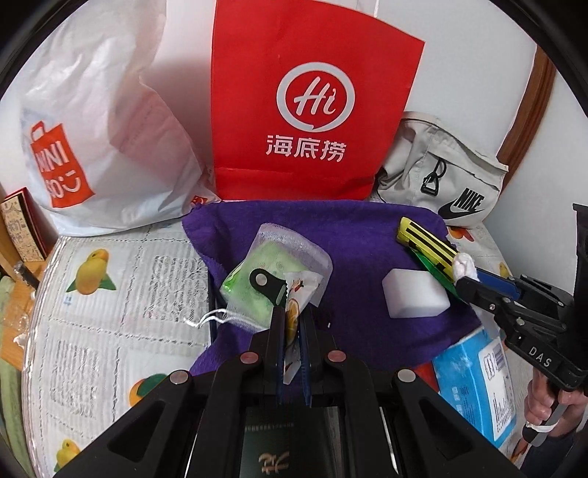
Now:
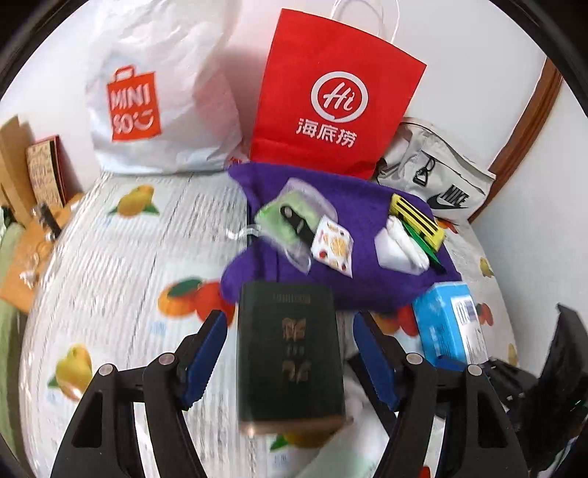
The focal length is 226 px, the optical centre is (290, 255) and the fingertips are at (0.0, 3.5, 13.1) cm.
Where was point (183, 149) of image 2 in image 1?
[126, 204]
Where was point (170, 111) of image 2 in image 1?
[93, 165]
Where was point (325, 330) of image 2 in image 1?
[314, 453]
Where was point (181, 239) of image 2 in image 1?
[142, 320]
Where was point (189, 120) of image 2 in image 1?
[120, 169]
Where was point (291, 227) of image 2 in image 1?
[268, 299]
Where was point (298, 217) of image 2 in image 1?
[277, 280]
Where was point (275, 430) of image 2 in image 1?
out of view
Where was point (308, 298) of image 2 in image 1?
[290, 423]
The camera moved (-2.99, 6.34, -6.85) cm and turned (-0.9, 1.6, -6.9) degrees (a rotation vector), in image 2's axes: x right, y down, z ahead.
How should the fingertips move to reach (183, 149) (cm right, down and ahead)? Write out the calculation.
In image 1: (126, 204)
Lens distortion: too large to triangulate
Depth by eye ≈ 25.8 cm
Right of the camera ≈ -14.6 cm
Down from the camera ≈ -14.5 cm
From the fingertips = (right, down, depth) - fingertips = (-14.6, -14.5, 25.8) - (0.0, 3.5, 13.1) = (-14.6, -18.0, 12.7) cm
Is that point where the fingertips would close? no
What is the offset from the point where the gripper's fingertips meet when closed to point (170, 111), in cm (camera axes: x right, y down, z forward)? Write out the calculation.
In image 1: (93, 165)
Lens distortion: too large to triangulate
Depth by eye ≈ 19.5 cm
Right of the camera ≈ -13.9 cm
Down from the camera ≈ -16.7 cm
From the fingertips = (right, down, depth) - fingertips = (-13.9, -16.7, 19.5) - (0.0, 3.5, 13.1) = (-13.9, -20.2, 6.4) cm
Is that point where the fingertips would close? no
